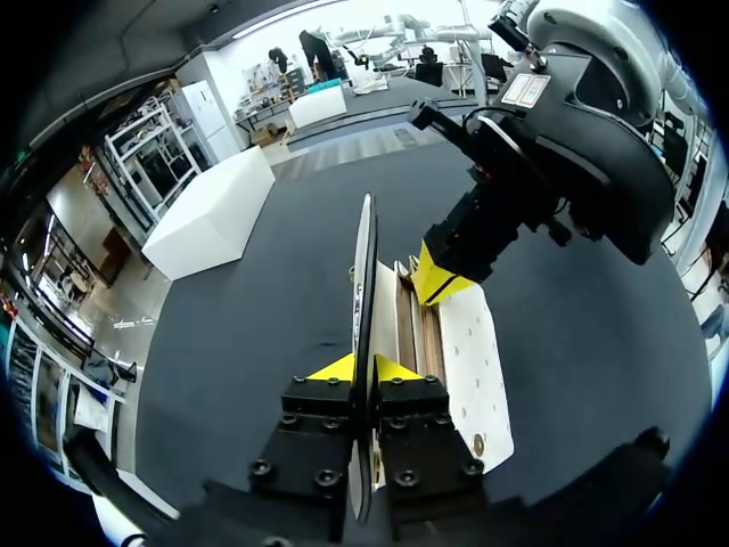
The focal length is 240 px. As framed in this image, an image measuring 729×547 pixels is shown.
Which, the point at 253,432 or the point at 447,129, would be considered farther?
the point at 253,432

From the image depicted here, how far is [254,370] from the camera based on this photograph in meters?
0.328

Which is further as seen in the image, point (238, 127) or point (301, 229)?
point (238, 127)

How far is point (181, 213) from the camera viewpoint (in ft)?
1.555

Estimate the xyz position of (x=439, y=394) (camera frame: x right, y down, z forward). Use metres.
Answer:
(0.027, 0.045, 0.077)

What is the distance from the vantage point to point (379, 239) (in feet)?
1.440

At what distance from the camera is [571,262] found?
0.299 m

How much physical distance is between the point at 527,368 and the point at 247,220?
0.657 meters

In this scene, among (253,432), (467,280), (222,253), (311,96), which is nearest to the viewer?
(467,280)

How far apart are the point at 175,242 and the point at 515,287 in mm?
707

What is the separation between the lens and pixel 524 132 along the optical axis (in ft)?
0.259

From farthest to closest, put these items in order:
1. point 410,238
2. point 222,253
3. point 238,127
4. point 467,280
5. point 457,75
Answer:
point 238,127 → point 457,75 → point 222,253 → point 410,238 → point 467,280

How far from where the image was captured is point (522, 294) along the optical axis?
0.298 m

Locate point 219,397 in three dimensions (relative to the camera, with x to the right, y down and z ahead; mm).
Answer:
(-240, 208, 308)

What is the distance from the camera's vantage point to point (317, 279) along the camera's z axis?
1.368ft

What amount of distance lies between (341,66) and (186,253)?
4.787 meters

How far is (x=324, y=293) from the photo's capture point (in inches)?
15.48

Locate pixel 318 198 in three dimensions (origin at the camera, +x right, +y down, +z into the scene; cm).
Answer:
(-11.7, -18.7, 59.2)

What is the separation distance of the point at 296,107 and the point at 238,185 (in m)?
1.027

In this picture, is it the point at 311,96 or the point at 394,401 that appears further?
the point at 311,96

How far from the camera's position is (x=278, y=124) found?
424.8cm

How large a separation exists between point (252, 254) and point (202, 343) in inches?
9.17

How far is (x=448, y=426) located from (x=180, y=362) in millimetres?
527
